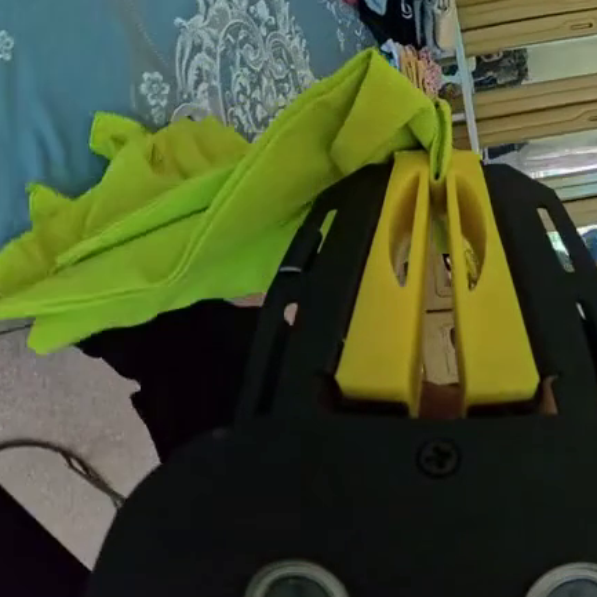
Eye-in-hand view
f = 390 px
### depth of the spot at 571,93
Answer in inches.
40.7 inches

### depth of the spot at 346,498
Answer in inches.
2.2 inches

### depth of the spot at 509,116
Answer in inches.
46.4 inches

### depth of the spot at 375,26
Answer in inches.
35.0 inches

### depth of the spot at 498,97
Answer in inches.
46.1 inches

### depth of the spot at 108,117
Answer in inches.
12.3 inches

